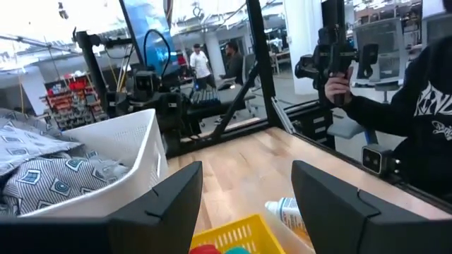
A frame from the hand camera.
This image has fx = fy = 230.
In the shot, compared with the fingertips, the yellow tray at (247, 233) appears lower.
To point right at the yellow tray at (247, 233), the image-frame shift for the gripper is down.
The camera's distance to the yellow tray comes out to 0.333 m.
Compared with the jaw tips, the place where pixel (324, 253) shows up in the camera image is lower.
